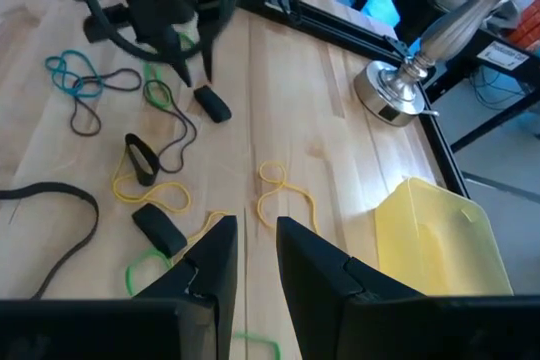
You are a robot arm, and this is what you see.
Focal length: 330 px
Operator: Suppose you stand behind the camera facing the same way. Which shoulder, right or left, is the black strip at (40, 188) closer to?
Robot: left
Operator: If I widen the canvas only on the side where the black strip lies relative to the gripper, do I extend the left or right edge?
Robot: left
